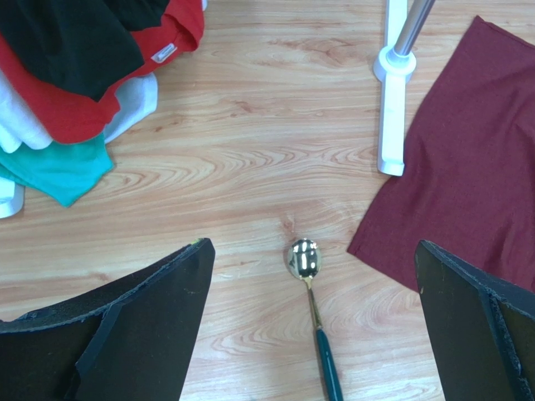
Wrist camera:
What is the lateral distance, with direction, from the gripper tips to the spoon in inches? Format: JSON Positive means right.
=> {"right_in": -0.5}
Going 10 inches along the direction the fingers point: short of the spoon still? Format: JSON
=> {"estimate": false}
